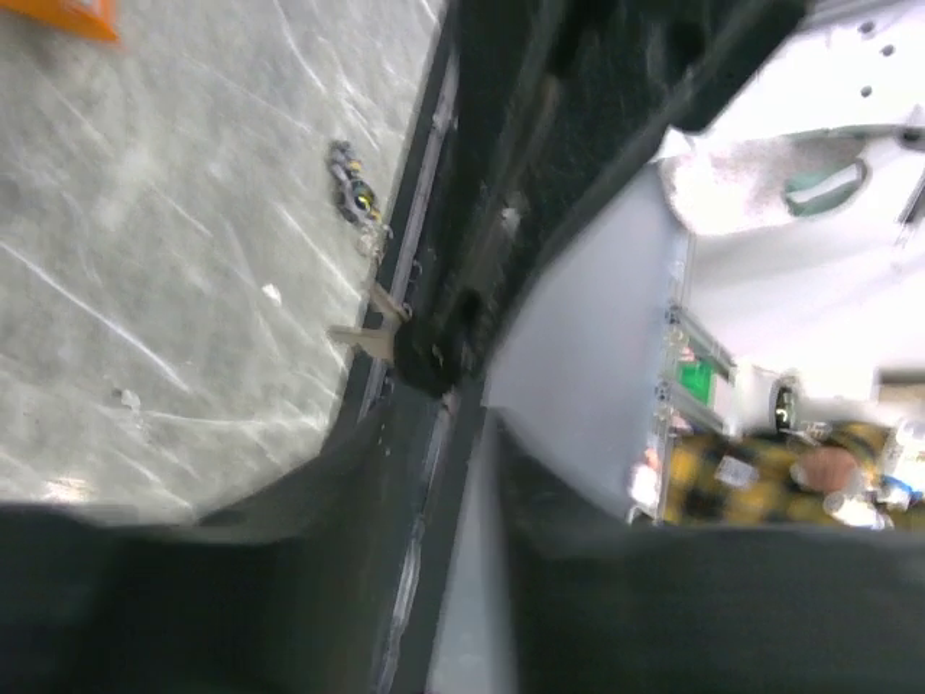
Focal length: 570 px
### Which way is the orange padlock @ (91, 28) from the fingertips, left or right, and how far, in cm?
left 17.5

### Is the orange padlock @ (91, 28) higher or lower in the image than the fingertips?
higher

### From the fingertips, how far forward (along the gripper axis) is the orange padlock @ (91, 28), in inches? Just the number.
8.2

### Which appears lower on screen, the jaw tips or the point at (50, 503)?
the point at (50, 503)

